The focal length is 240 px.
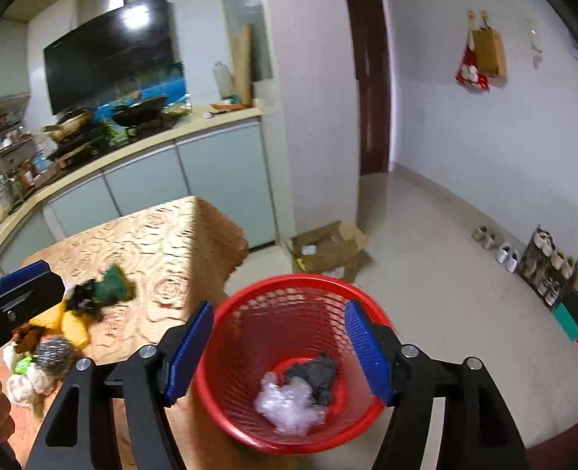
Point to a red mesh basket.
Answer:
[242, 301]

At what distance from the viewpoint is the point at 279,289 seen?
0.295 metres

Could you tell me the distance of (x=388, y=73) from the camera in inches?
63.47

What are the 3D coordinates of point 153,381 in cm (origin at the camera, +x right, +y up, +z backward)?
(-4.3, -4.6, -5.7)

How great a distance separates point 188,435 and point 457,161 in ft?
6.705

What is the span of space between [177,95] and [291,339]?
1.500m

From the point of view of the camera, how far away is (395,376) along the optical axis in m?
0.062

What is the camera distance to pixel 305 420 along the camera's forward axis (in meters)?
0.234

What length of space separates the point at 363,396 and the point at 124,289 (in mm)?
334

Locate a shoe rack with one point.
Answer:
(550, 265)

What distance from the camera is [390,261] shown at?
1.224m

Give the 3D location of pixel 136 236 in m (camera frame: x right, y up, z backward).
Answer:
(-0.297, 0.000, -0.402)

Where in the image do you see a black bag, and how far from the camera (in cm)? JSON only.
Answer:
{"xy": [316, 373], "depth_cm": 30.1}

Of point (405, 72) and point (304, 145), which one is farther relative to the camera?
point (405, 72)

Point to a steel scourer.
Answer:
(53, 355)

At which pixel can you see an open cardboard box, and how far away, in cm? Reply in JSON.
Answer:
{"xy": [328, 246], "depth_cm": 105.1}

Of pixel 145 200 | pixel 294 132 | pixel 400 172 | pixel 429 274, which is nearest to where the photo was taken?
pixel 294 132

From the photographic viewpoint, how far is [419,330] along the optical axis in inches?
34.26

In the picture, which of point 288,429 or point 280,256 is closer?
point 288,429

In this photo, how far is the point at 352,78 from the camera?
0.744 m

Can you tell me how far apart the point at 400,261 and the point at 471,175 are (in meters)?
0.963

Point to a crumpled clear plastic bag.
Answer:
[289, 404]

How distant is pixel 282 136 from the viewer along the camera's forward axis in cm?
81.7
